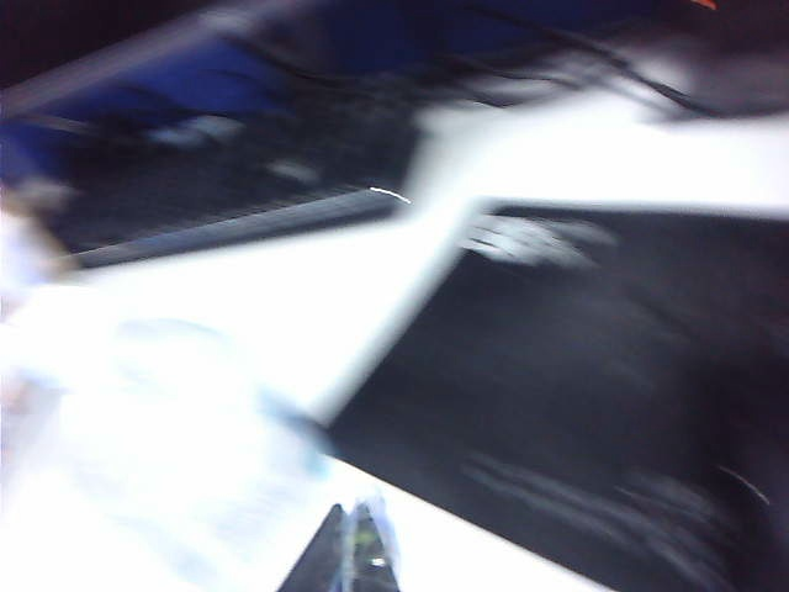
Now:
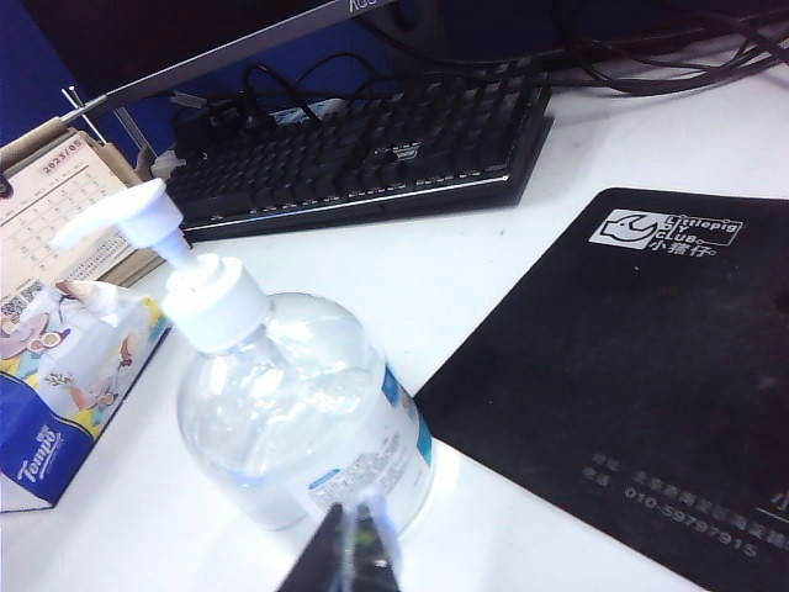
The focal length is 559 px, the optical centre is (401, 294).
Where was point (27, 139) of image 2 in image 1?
out of view
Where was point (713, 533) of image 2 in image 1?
[580, 516]
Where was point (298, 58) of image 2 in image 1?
[184, 79]
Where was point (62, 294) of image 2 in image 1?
out of view
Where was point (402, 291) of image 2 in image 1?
[295, 310]
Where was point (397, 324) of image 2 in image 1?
[290, 344]
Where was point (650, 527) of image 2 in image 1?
[525, 517]
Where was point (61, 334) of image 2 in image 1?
out of view
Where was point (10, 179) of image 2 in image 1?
out of view
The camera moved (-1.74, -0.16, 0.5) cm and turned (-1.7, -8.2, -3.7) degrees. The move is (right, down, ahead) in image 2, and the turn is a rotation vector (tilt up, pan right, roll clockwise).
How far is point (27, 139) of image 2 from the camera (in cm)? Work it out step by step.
In image 1: out of view, so can't triangulate
Depth ≈ 50.3 cm
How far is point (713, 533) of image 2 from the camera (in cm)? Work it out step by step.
In image 1: (580, 516)
Lens distortion: small
With the camera's turn undone = (580, 516) rotated by (1.7, 8.2, 3.7) degrees = (655, 523)
Disparity in x = 655 - 713 = -58 px
Pixels from centre = 655 - 401 = 254 px
Depth = (focal length × move right - pixels from centre × move ahead) / disparity = (559 × (-1.74) - 254 × 0.5) / (-58) = (-972.66 - 127) / (-58) = -1099.66 / (-58) = 19.0 cm
